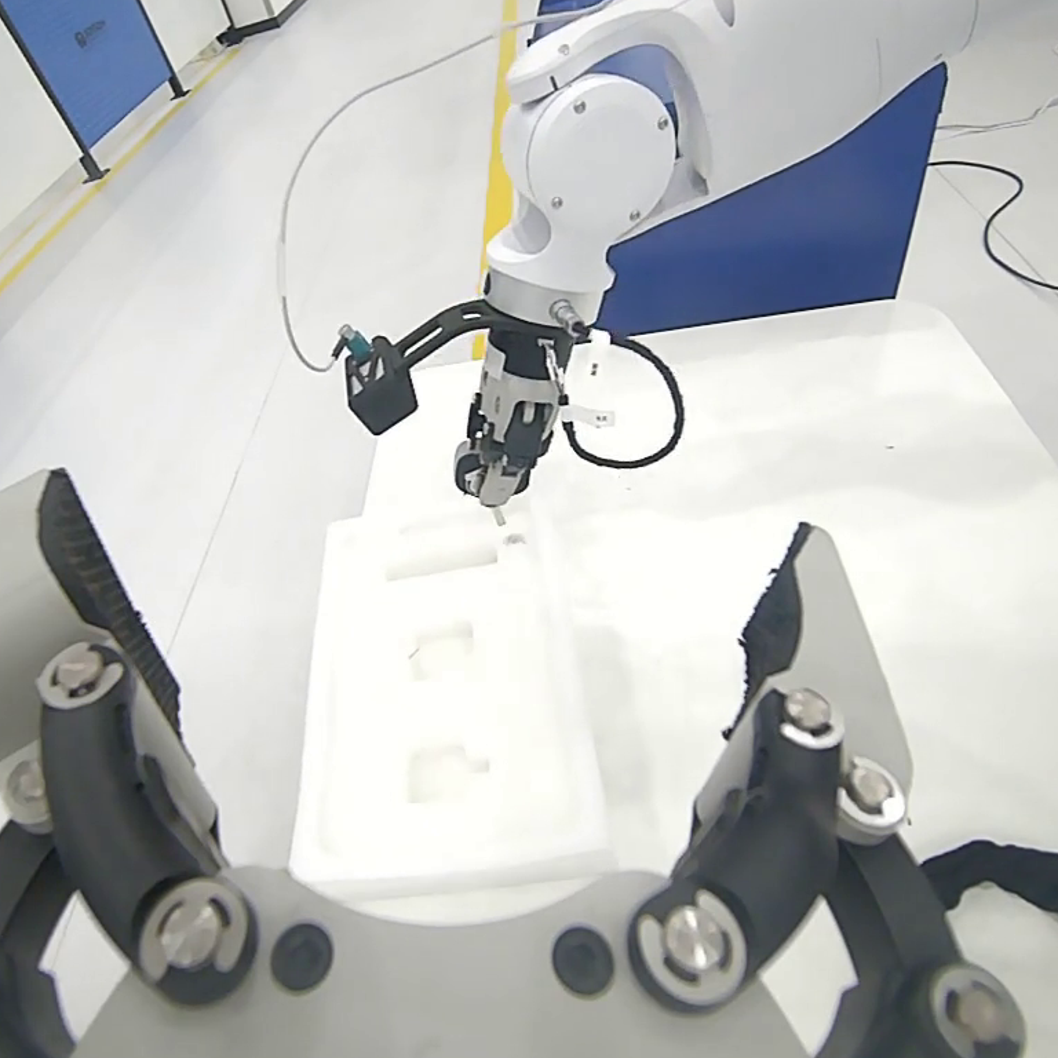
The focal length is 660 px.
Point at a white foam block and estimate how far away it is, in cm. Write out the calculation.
Position in the image: (447, 743)
Edge pixels: (307, 715), (579, 680)
Size in the image = √((579 - 307)² + (715 - 680)²) = 274 px
Real size ≈ 19.3 cm
Depth = focal length × real size / size in the image = 660 × 19.3 / 274 = 46.5 cm
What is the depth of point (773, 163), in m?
0.33
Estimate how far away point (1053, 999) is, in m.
0.30
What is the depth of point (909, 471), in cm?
53.8
